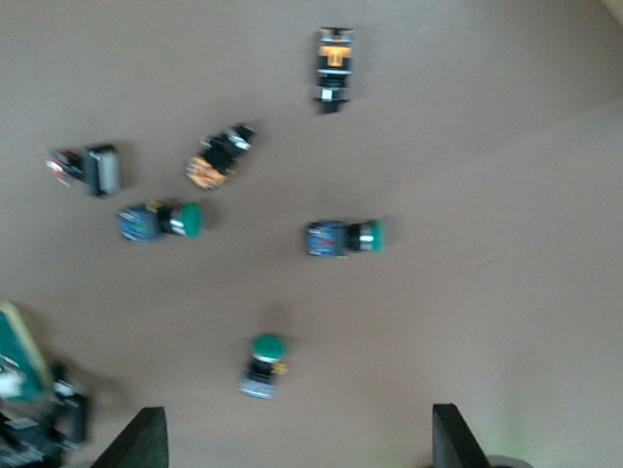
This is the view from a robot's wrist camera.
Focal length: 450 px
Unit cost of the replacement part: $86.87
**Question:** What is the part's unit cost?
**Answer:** $86.87 per unit

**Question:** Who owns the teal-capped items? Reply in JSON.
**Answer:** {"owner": null, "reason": "can't tell from the photo"}

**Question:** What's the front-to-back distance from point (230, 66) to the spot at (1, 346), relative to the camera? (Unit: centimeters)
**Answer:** 7.3 cm

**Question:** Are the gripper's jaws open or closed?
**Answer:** The gripper's jaws are open.

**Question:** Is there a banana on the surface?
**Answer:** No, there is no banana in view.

